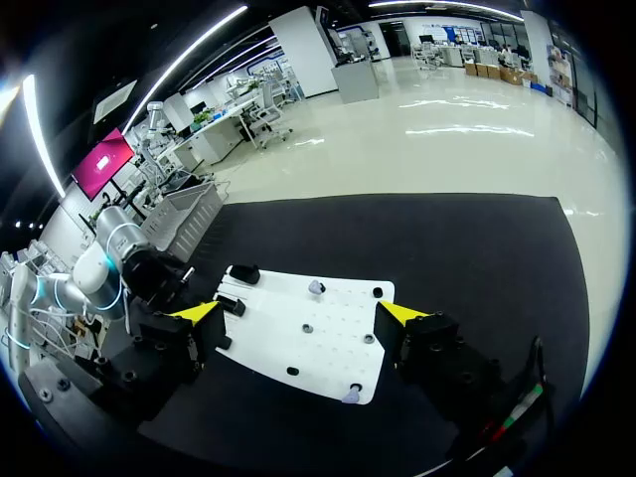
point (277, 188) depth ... 2.07 m
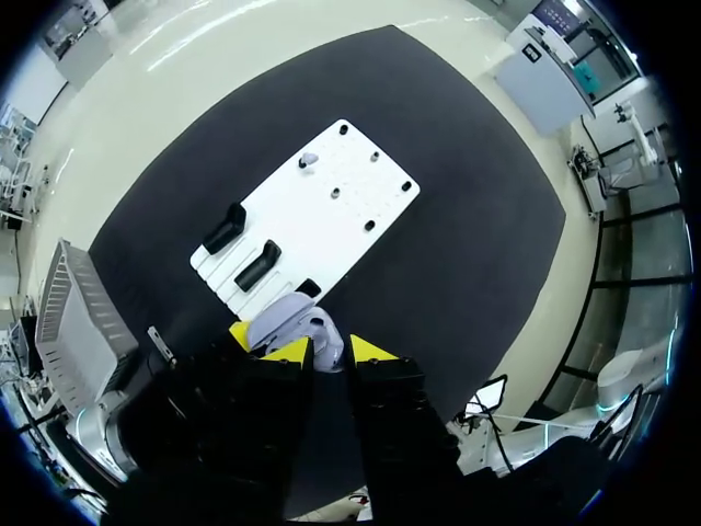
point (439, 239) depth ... 0.31 m
